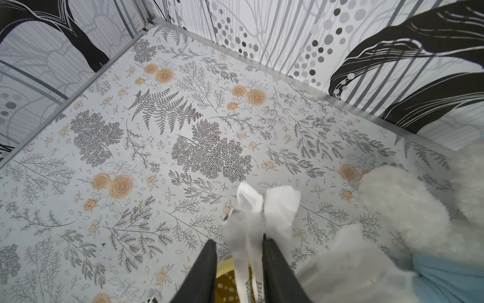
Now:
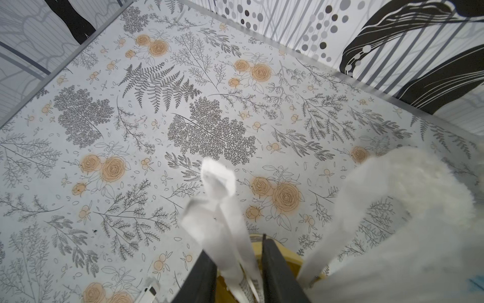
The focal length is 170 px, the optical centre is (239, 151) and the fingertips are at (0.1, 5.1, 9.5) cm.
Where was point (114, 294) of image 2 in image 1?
out of view
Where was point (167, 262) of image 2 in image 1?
[169, 274]
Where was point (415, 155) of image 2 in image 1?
[393, 174]
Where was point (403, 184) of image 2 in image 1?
[383, 201]
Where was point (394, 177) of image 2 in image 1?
[375, 194]
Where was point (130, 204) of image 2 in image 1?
[136, 218]
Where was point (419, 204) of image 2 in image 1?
[401, 219]
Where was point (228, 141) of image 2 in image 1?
[226, 159]
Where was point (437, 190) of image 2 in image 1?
[415, 206]
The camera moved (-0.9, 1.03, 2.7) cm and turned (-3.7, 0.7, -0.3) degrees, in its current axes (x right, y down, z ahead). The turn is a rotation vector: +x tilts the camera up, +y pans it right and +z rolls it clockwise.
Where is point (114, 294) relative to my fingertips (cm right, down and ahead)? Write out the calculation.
Same point in image 1: out of view, so can't triangulate
Depth ~ 22.6 cm
Right of the camera ~ -16.7 cm
Down from the camera ~ 17.7 cm
From the fingertips = (right, down, depth) - fingertips = (-16.7, 17.7, 22.6) - (0.1, 5.1, 9.5) = (-16.8, 12.6, 13.1) cm
Between the fingers? no
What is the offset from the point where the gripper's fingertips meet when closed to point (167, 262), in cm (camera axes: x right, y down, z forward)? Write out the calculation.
Same point in image 1: (169, 274)
Lens distortion: small
Corrected for the turn = (169, 274) rotated by (3.7, -0.7, 0.3) degrees = (169, 258)
Parallax in y = 258 - 262 = -4 px, too small to triangulate
Depth ~ 23.6 cm
Right of the camera ~ -10.1 cm
Down from the camera ~ 14.4 cm
From the fingertips = (right, down, depth) - fingertips = (-10.1, 14.4, 23.6) - (0.1, 5.1, 9.5) = (-10.2, 9.3, 14.1) cm
Between the fingers? no
